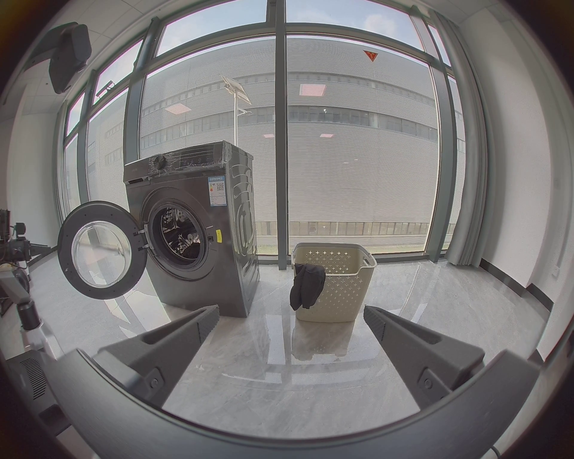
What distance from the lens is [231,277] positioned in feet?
2.157

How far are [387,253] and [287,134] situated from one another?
1.353 metres

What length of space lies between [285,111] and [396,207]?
116.5cm

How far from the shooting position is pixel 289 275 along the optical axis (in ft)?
3.792

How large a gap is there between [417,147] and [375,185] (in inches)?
21.78

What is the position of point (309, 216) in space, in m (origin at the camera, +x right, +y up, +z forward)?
(0.178, 0.103, 1.215)

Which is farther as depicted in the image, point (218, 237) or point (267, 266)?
point (267, 266)

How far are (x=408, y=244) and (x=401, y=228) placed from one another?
0.716 feet

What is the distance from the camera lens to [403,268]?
1149 millimetres

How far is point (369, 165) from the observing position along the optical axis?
1069mm

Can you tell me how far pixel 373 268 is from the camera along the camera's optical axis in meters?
0.595

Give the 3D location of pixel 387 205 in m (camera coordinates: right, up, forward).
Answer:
(0.849, 0.198, 1.167)

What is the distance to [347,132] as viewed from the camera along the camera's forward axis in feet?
3.254

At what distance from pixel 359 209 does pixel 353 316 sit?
818 mm

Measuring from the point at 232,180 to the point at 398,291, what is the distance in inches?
47.62

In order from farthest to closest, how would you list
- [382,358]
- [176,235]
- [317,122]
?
[317,122]
[176,235]
[382,358]

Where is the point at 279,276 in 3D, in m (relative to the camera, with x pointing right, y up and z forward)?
(-0.060, -0.360, 1.141)

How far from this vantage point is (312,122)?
977 mm

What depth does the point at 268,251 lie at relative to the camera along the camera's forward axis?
52.50 inches

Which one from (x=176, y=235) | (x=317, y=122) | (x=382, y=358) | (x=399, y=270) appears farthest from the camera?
(x=399, y=270)

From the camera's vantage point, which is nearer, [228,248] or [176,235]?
[228,248]

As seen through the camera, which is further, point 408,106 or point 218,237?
point 408,106

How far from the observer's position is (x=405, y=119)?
914 millimetres
